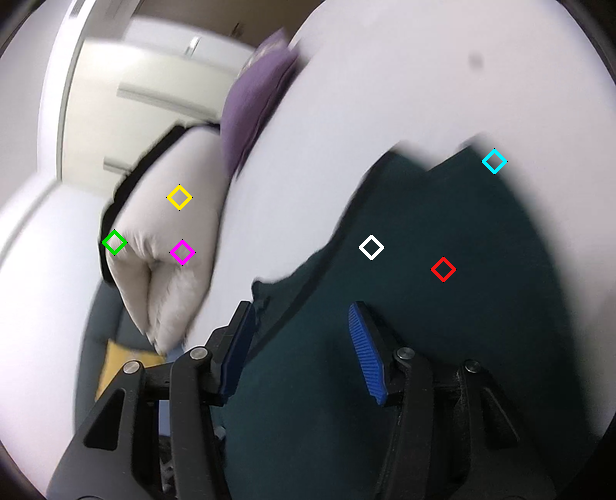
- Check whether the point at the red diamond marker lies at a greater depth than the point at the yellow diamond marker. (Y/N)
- N
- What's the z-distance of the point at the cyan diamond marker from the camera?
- 0.093 m
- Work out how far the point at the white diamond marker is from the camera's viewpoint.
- 0.153 m
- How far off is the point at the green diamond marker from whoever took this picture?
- 0.578 m
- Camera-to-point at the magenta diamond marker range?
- 0.619 m
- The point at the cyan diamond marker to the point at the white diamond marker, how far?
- 0.095 m
